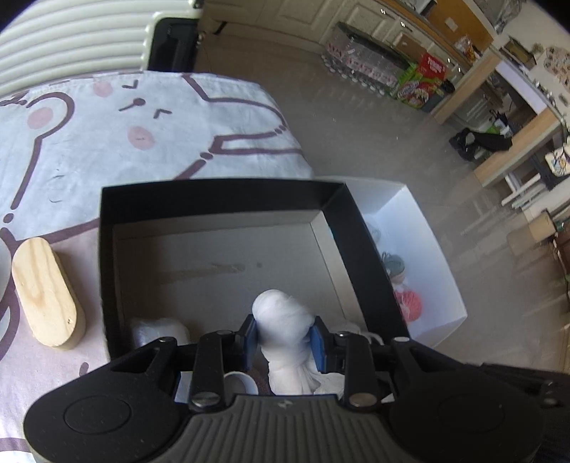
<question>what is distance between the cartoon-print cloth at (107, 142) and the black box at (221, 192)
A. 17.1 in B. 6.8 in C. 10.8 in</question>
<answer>B. 6.8 in</answer>
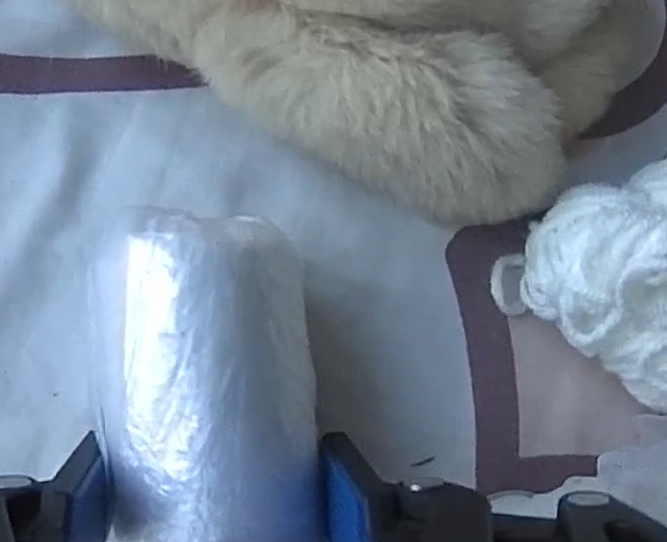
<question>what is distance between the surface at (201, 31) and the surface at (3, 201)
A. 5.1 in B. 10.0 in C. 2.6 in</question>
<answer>C. 2.6 in</answer>
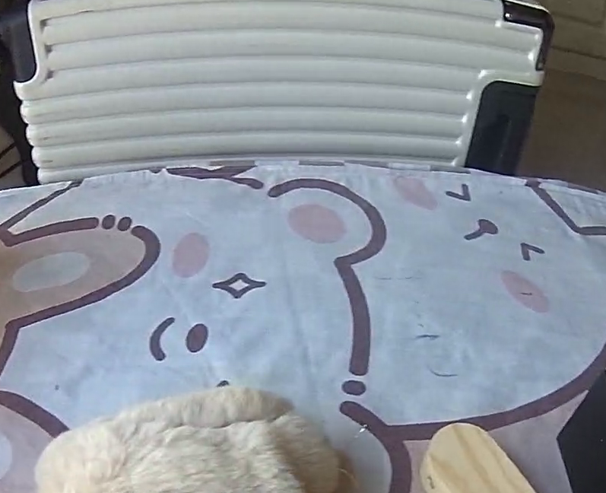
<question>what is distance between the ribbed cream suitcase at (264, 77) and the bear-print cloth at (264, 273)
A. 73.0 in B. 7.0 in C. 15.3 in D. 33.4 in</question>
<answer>B. 7.0 in</answer>
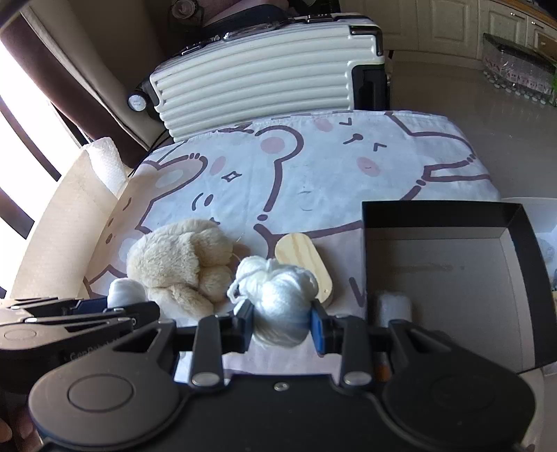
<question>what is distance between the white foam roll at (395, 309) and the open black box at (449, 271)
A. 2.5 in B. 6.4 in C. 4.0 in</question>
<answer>C. 4.0 in</answer>
